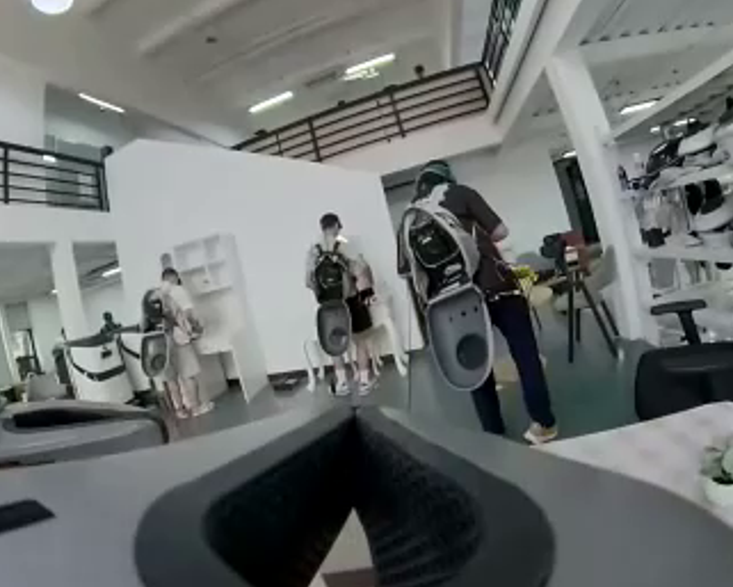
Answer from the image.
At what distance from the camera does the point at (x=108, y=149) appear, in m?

4.41

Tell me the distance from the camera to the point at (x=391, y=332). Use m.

3.28

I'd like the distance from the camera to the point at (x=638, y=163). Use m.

1.82

